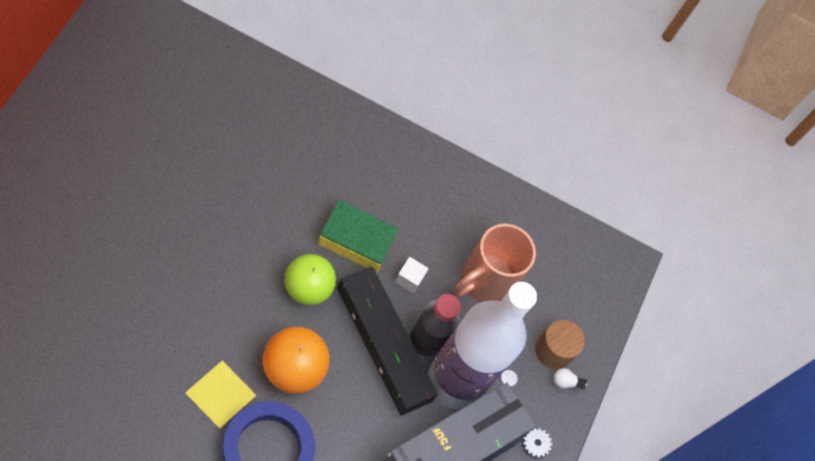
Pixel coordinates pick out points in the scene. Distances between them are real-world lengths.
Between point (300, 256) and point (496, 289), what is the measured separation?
0.255 m

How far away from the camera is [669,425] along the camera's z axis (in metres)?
2.622

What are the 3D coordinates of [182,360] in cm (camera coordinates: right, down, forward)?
(-27.7, 16.0, 156.2)

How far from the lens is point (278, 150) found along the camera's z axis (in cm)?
170.9

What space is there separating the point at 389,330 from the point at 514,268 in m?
0.202

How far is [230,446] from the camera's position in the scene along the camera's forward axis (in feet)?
4.943

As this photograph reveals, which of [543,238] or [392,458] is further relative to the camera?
[543,238]

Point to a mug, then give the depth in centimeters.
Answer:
(504, 256), 169.5 centimeters

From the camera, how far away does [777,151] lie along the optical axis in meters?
2.966

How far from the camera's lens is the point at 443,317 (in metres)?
1.527

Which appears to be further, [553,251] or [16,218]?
[553,251]

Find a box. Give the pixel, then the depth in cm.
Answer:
(386, 341), 159.0 cm

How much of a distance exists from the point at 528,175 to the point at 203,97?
3.975 ft

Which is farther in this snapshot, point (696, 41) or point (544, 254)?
point (696, 41)

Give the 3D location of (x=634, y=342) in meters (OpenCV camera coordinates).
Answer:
(0.480, 0.237, 2.685)

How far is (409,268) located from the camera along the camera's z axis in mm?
1645

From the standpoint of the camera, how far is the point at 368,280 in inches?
63.72

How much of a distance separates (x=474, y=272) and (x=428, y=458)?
0.824ft

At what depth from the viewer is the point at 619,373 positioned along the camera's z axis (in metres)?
2.648
